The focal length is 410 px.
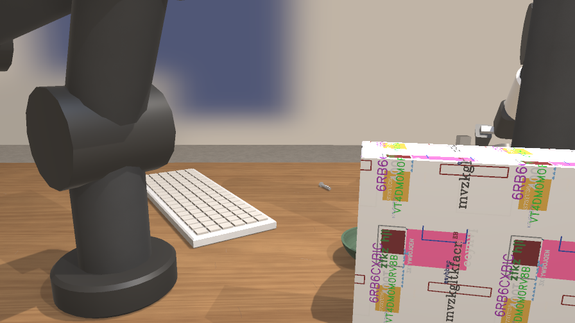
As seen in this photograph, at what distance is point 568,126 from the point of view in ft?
1.226

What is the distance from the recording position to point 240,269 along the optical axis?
1.633ft

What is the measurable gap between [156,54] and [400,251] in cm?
27.4

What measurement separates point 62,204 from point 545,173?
0.728 m

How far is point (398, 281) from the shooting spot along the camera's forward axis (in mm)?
271

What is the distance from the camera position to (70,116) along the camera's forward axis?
0.350 metres

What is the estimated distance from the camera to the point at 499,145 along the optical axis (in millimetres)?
686

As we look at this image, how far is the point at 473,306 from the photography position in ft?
0.870

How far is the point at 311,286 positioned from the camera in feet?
1.516

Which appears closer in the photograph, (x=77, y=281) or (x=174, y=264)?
(x=77, y=281)

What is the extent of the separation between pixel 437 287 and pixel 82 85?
327 millimetres

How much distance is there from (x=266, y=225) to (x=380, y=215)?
0.361m

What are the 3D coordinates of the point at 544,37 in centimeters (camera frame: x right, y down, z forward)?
(22.9, -11.1, 36.4)

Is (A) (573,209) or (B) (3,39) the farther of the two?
(B) (3,39)

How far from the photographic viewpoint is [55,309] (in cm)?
41.5

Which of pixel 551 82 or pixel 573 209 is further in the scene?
pixel 551 82

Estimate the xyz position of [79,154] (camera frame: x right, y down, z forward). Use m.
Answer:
(-0.181, -0.006, 0.355)

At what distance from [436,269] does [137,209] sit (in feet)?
0.978

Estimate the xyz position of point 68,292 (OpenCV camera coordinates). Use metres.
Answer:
(-0.211, 0.127, 0.394)

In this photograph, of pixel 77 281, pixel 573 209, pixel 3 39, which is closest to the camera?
pixel 573 209

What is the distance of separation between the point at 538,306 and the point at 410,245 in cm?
8.8

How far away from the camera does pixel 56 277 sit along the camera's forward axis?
0.409 meters

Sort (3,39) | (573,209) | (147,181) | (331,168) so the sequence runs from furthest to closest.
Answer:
1. (331,168)
2. (147,181)
3. (3,39)
4. (573,209)
